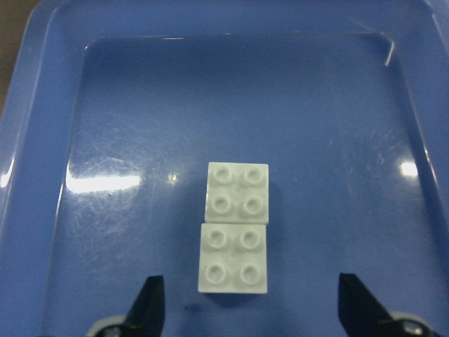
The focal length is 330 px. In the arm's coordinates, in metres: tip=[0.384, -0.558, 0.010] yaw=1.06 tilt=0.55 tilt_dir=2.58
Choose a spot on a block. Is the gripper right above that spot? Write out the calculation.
Block: pixel (233, 250)
Spot straight below the gripper: (249, 286)
Error right in the picture ≈ -0.008 m
Error up in the picture ≈ 0.015 m
Picture right, in the arm's axes = (cos(yaw), sin(yaw)) = (cos(1.06), sin(1.06)) = (0.489, 0.872)
Picture up, in the arm's axes = (-sin(yaw), cos(yaw)) = (-0.872, 0.489)
Move = error right · picture right + error up · picture up = -0.008 · (0.489, 0.872) + 0.015 · (-0.872, 0.489) = (-0.017, 0.000) m
New position = tip + move = (0.384, -0.558) + (-0.017, 0.000) = (0.367, -0.558) m
Distance to move = √((-0.017)² + 0.000²) = 0.017 m
Lined up (within 0.02 m)? 0.017 < 0.02, so yes
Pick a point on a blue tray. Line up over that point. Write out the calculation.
Blue tray: pixel (136, 93)
Spot straight below the gripper: (249, 286)
Error right in the picture ≈ -0.068 m
Error up in the picture ≈ 0.121 m
Picture right, in the arm's axes = (cos(yaw), sin(yaw)) = (cos(1.06), sin(1.06)) = (0.489, 0.872)
Picture up, in the arm's axes = (-sin(yaw), cos(yaw)) = (-0.872, 0.489)
Move = error right · picture right + error up · picture up = -0.068 · (0.489, 0.872) + 0.121 · (-0.872, 0.489) = (-0.139, 0.000) m
New position = tip + move = (0.384, -0.558) + (-0.139, 0.000) = (0.245, -0.558) m
Distance to move = √((-0.139)² + 0.000²) = 0.139 m
Lined up already (within 0.02 m)? 0.139 ≥ 0.02, so no
